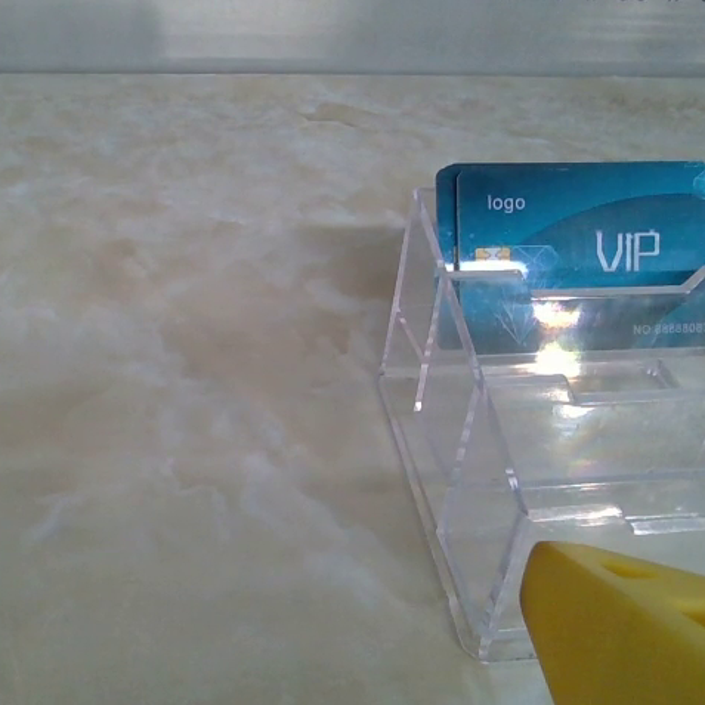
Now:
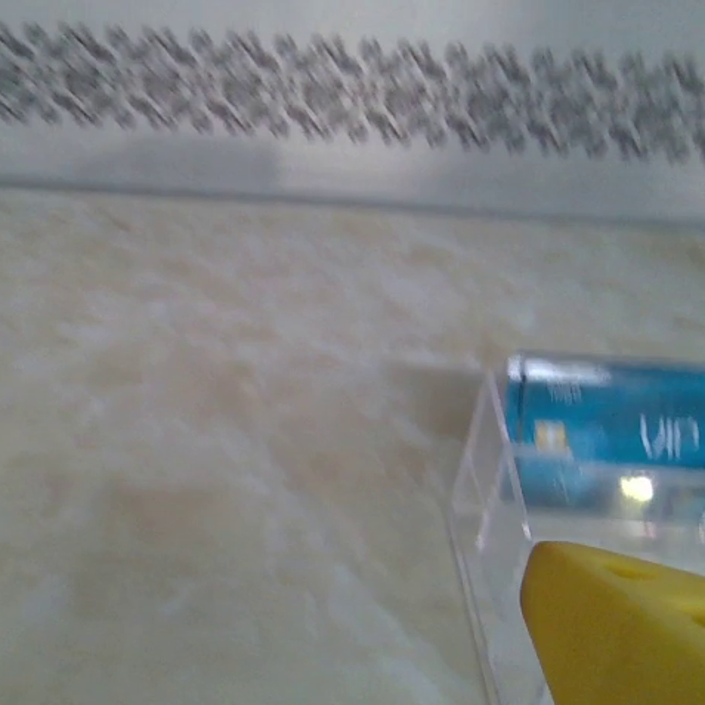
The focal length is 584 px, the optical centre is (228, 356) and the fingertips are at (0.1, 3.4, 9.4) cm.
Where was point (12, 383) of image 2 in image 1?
out of view
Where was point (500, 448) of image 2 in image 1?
[435, 283]
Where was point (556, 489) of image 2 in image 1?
[505, 327]
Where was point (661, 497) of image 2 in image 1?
[621, 323]
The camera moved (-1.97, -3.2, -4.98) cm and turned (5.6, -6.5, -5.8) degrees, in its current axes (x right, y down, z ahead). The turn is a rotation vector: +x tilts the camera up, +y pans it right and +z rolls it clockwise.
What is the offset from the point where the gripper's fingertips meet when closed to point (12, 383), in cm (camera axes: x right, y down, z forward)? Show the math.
In image 1: out of view, so can't triangulate
Depth ≈ 29.8 cm
Right of the camera = (x − centre x) × depth ÷ focal length = (12 − 228) × 29.8 ÷ 584 = -11.0 cm
Down from the camera = (y − centre y) × depth ÷ focal length = (383 − 356) × 29.8 ÷ 584 = 1.4 cm
From the fingertips = (right, down, depth) − fingertips = (-11.0, 1.4, 29.8) − (0.1, 3.4, 9.4) = (-11.1, -2.0, 20.4) cm
Between the fingers? no
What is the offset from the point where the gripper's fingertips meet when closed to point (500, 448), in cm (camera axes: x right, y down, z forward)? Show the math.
In image 1: (435, 283)
Lens distortion: small
Without the rotation = (435, 283) rotated by (-5.6, 6.5, 5.8) degrees = (515, 364)
Parallax in y = 364 − 448 = -84 px
Pixels from centre = 364 − 356 = 8 px
Depth = (focal length × move down − pixels from centre × move ahead) ÷ parallax = (584 × (-3.2) − 8 × (-4.98)) ÷ (-84) = (-1868.8 − (-39.84)) ÷ (-84) = -1828.96 ÷ (-84) = 21.8 cm
Right of the camera ≈ 10.3 cm
Down from the camera ≈ 3.5 cm
From the fingertips = (right, down, depth) − fingertips = (10.3, 3.5, 21.8) − (0.1, 3.4, 9.4) = (10.2, 0.1, 12.4) cm
Between the fingers? no
